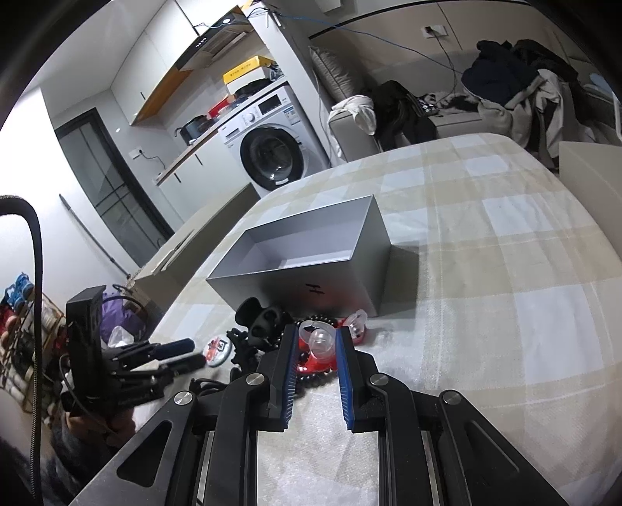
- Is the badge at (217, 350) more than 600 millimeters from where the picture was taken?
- No.
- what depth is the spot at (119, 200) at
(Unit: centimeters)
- Somewhere near 166.7 centimeters.
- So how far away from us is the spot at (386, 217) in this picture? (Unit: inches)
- Somewhere near 11.9 inches.
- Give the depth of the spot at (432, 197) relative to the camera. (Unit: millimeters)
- 289 millimeters from the camera.
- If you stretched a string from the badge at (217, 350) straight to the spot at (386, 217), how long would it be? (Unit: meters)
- Approximately 0.270 meters.
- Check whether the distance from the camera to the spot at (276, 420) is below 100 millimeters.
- Yes.
